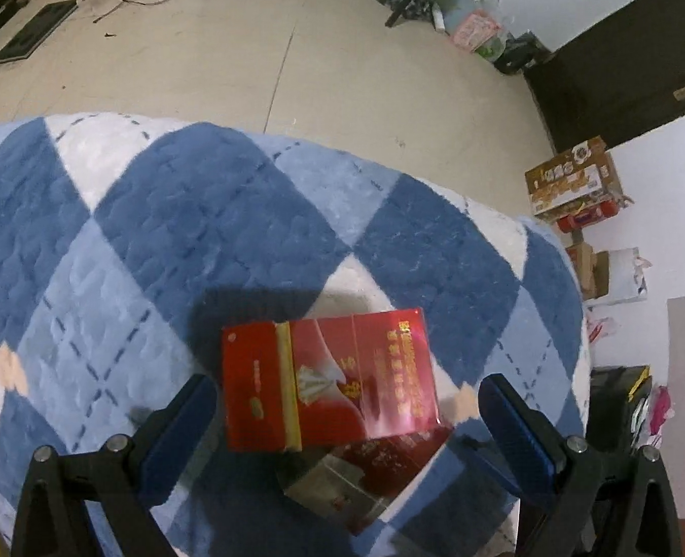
Can you see whether the point at x=548, y=327 or the beige floor at x=248, y=56 is farther from the camera? Reply in plain English. Depth comparison of the point at x=548, y=327 and the beige floor at x=248, y=56: the farther is the beige floor at x=248, y=56.
How far does the point at x=362, y=445 lie from the point of view of this shot? In inches, please. Reply in plain English. The camera depth at the point at x=362, y=445 is 5.2 inches.
How far into the scene is the point at x=227, y=155, counting from the camera? In inches, please. Reply in plain English. The distance from the camera to the point at x=227, y=155 is 6.0 inches.
